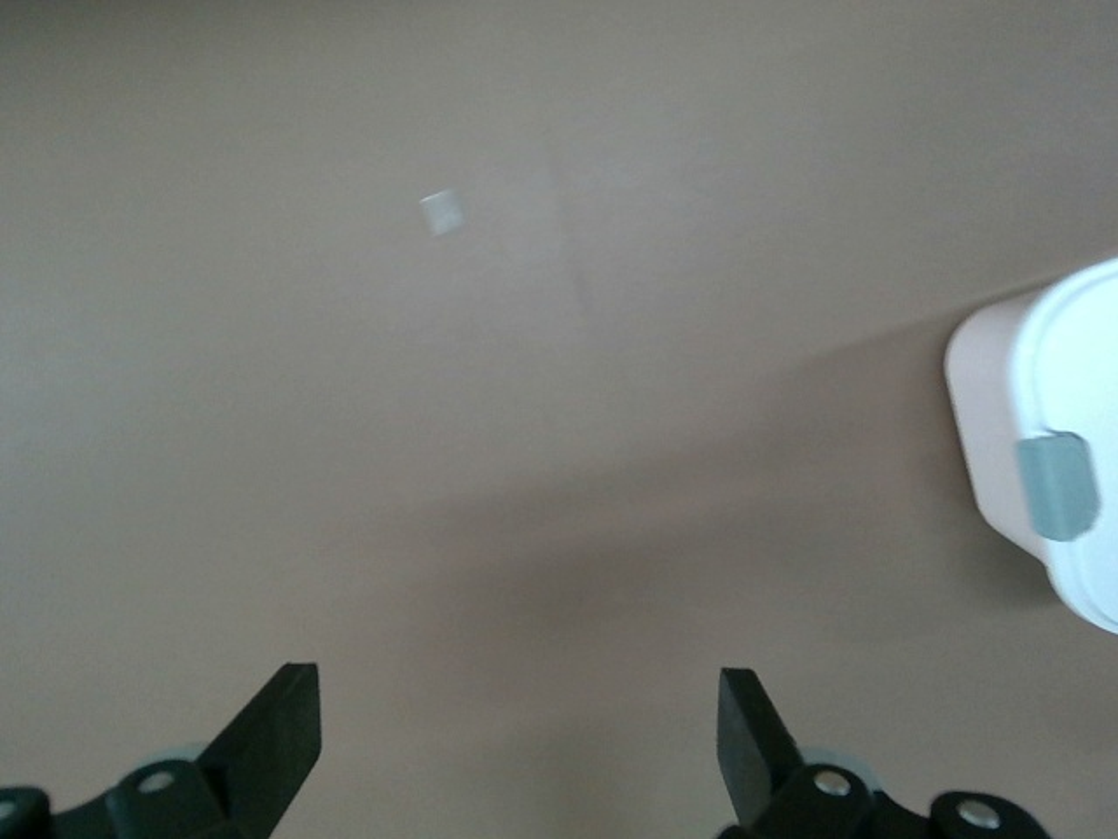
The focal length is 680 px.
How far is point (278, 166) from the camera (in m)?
0.53
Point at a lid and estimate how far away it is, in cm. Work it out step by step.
Position in the image: (1066, 353)
Endpoints: (1064, 280), (1064, 598)
Size in the image = 598 - 280 = 318 px
True size ≈ 20.1 cm
Distance from the camera = focal length × true size / size in the image = 680 × 20.1 / 318 = 43.0 cm
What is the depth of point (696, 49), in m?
0.51
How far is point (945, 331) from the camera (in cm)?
53.8
